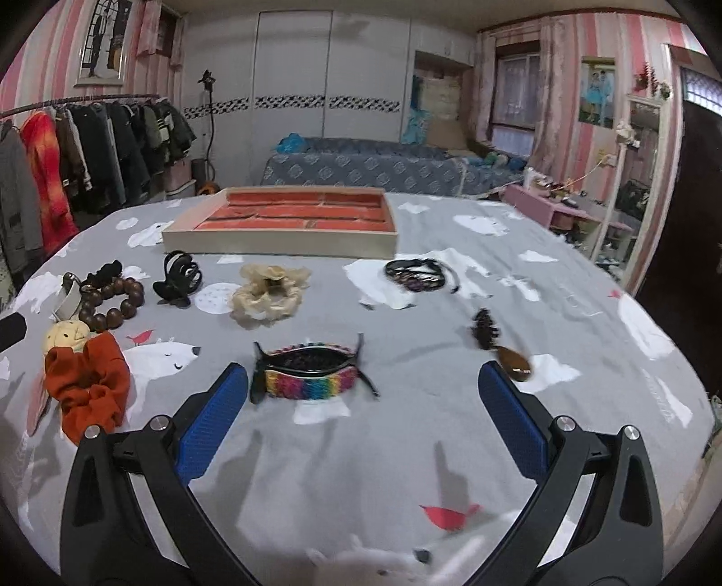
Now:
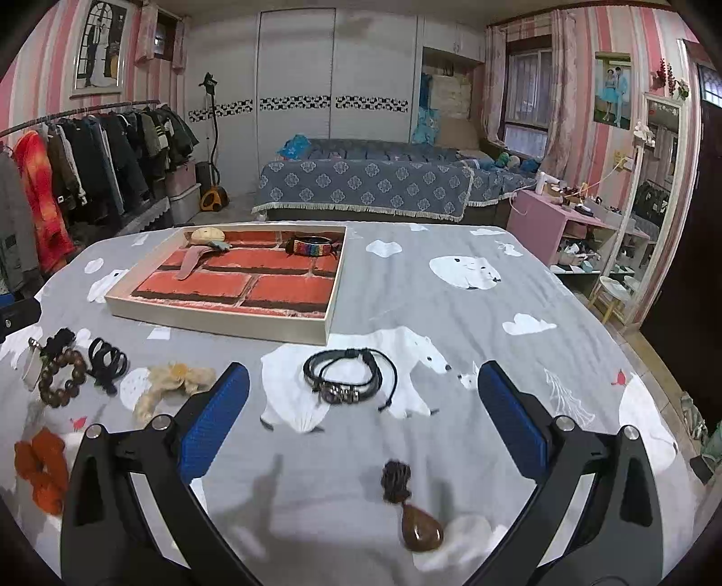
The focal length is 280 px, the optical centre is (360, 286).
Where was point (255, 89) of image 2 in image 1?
[251, 87]
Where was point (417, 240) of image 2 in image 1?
[438, 204]
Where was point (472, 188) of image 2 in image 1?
[464, 182]
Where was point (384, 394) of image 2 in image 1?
[450, 285]
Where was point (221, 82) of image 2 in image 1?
[219, 80]
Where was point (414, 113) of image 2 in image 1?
[404, 114]
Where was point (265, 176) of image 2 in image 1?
[270, 167]
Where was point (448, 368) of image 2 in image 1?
[489, 274]
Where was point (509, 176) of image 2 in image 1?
[498, 171]
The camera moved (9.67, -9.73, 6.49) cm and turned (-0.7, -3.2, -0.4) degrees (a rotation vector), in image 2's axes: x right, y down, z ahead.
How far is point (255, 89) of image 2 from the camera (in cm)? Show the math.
Match in image 1: (251, 87)
Lens distortion: too large to triangulate
Estimated depth ~ 259.7 cm
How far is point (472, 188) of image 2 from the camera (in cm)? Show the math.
Match in image 1: (464, 182)
Lens distortion: too large to triangulate
Estimated depth ~ 161.6 cm
